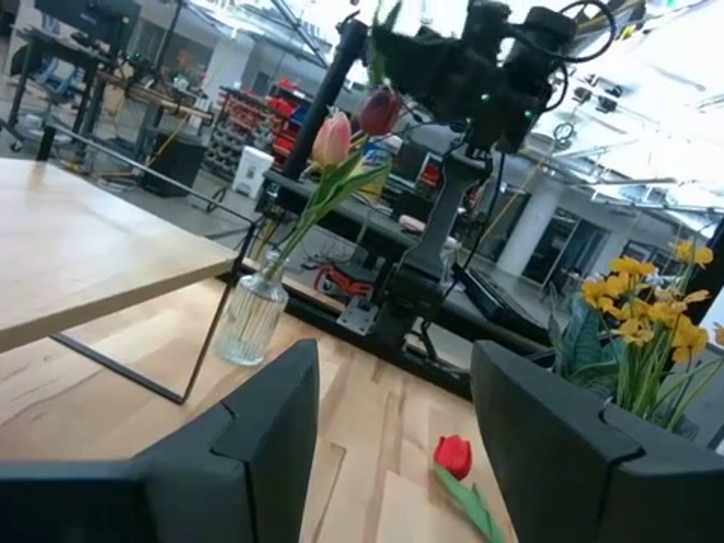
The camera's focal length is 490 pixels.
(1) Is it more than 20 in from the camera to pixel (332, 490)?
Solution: No
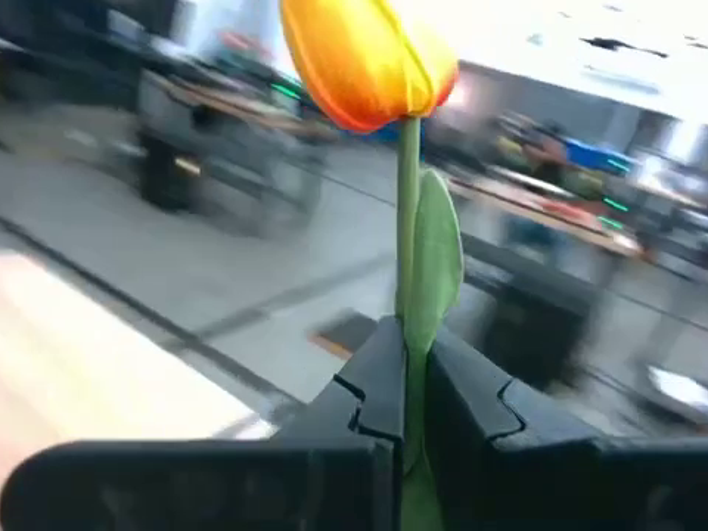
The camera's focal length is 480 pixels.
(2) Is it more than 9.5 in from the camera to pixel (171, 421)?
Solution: Yes
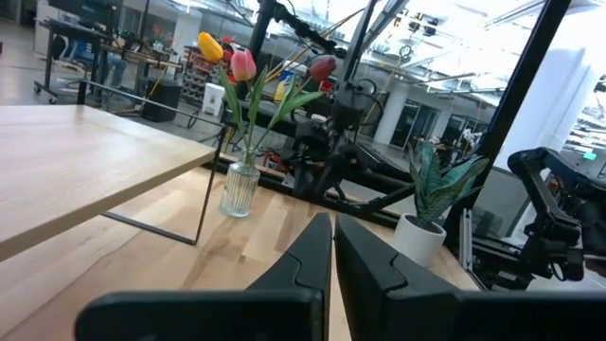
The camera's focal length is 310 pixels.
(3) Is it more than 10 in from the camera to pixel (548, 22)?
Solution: Yes
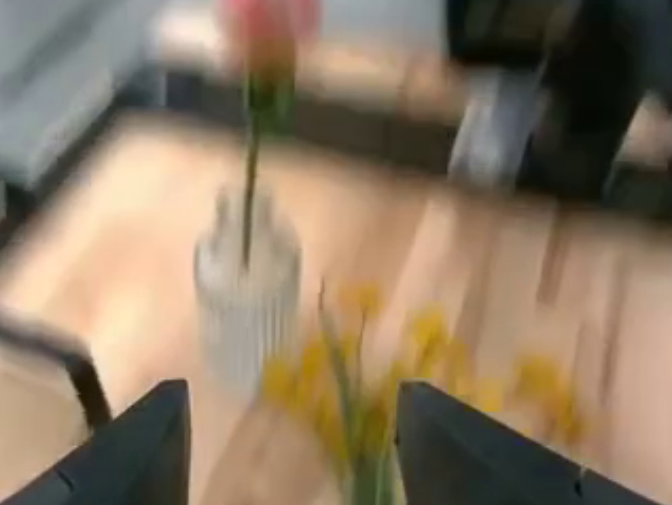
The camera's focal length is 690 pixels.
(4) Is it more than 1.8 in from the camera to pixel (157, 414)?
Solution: Yes
